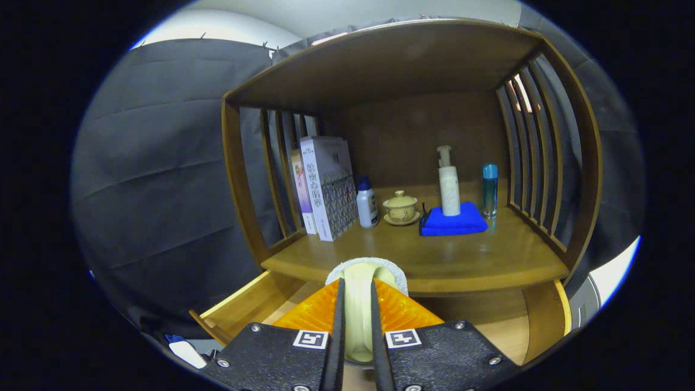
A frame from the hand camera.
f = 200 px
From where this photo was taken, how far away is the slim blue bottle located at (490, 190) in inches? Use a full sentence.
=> Measured from the camera, the slim blue bottle located at (490, 190) is 14 inches away.
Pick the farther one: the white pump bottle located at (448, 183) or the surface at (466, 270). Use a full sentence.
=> Of the white pump bottle located at (448, 183) and the surface at (466, 270), the more distant from the viewpoint is the white pump bottle located at (448, 183).
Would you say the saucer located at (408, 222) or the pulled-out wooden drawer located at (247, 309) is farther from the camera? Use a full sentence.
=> Out of the saucer located at (408, 222) and the pulled-out wooden drawer located at (247, 309), the one further from the camera is the saucer.
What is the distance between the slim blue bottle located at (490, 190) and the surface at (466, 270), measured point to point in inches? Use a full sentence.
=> A straight line from the slim blue bottle located at (490, 190) to the surface at (466, 270) would be 9 inches long.
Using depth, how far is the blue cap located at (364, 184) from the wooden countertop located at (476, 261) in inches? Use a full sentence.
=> The 3D distance between the blue cap located at (364, 184) and the wooden countertop located at (476, 261) comes to 11 inches.
